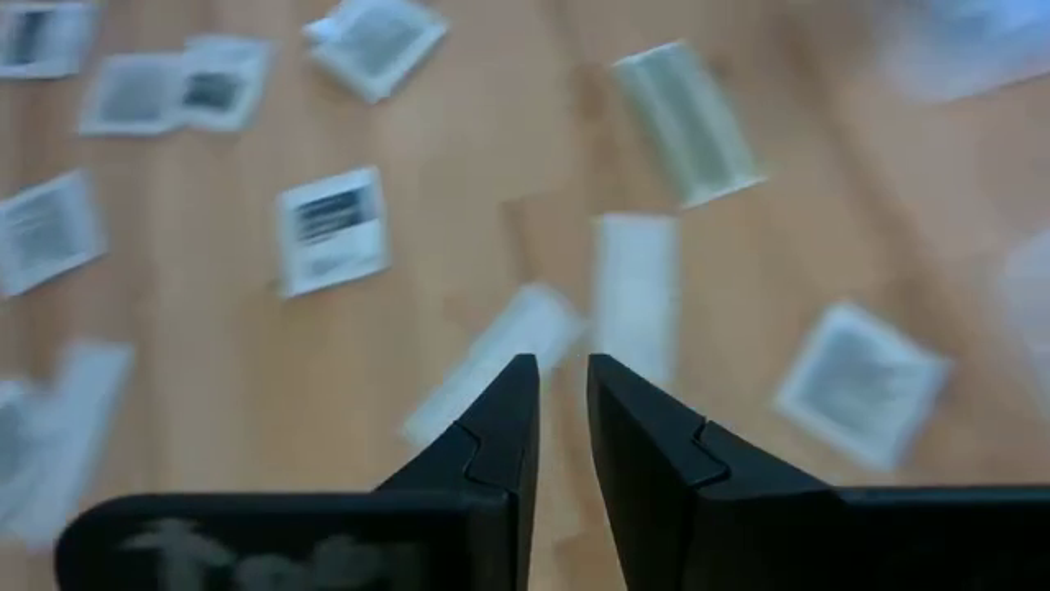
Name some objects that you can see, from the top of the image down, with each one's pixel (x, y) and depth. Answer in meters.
- white rectangular packet: [371, 46]; 0.286 m
- clear plastic bag: [934, 50]; 0.262 m
- white rectangular packet: [225, 76]; 0.291 m
- white rectangular packet: [130, 94]; 0.293 m
- green white packet: [696, 132]; 0.263 m
- white rectangular packet: [48, 230]; 0.274 m
- white rectangular packet: [332, 230]; 0.262 m
- white rectangular packet: [635, 309]; 0.242 m
- white rectangular packet: [540, 322]; 0.244 m
- white rectangular packet: [857, 383]; 0.225 m

